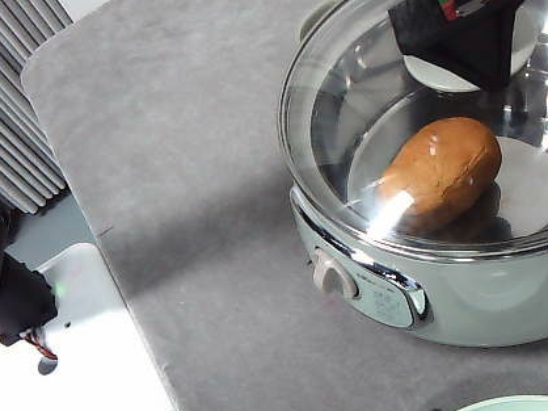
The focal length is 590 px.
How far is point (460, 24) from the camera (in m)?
0.30
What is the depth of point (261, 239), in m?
0.52
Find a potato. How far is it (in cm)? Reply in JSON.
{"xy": [446, 163], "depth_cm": 37.5}
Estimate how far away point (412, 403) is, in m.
0.42
